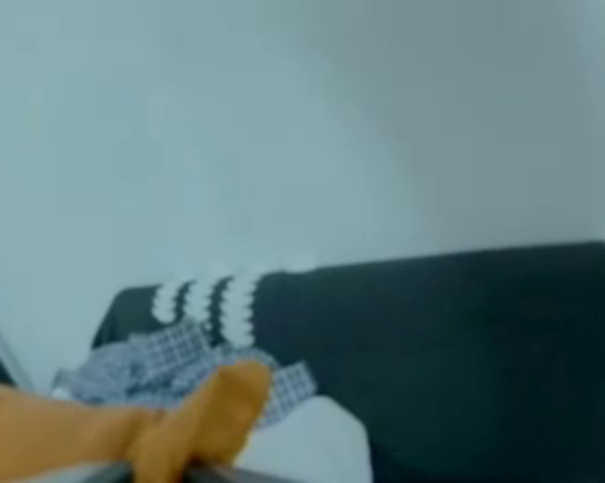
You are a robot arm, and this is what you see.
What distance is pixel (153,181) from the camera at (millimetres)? Around 481 millimetres
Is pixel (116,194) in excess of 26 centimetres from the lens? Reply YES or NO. YES
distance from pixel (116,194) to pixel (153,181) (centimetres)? Around 8.6 centimetres
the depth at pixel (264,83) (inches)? Around 15.9 inches
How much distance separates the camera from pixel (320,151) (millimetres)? Around 422 millimetres
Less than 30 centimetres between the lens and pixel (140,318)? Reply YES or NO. NO
